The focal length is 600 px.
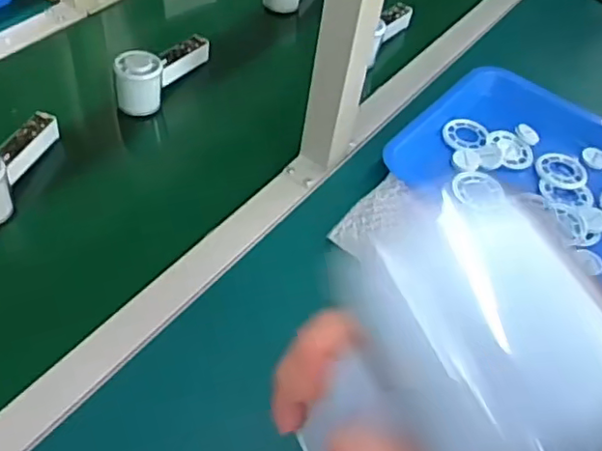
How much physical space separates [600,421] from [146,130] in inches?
26.46

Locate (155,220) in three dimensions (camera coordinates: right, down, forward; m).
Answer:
(-0.280, -0.009, 1.129)

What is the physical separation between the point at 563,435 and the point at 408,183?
525 millimetres

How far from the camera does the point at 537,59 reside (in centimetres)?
103.2

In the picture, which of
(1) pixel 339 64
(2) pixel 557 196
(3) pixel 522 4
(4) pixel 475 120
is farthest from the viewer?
(3) pixel 522 4

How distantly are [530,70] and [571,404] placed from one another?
1.01m

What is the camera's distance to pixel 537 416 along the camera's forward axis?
135mm

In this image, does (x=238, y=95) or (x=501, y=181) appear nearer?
(x=501, y=181)

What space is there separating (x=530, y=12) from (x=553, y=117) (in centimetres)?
32.8

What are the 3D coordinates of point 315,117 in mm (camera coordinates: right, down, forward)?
(15, -114, 629)

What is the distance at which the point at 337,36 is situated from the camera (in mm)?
554

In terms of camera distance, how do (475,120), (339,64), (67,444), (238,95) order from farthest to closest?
(238,95) > (475,120) > (339,64) > (67,444)

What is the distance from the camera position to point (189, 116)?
117.5 centimetres

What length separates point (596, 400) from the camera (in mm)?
135

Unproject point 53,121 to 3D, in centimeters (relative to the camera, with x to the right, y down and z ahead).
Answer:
(-27.5, -11.6, 64.4)

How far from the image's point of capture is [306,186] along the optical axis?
2.161ft

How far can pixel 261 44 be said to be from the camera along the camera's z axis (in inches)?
44.15

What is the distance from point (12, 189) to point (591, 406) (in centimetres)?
59.2

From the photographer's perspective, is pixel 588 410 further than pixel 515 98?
No

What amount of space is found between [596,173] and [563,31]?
1.253 feet

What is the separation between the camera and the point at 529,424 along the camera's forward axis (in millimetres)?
133

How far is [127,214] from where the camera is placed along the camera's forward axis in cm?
109.0

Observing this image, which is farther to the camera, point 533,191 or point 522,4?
point 522,4
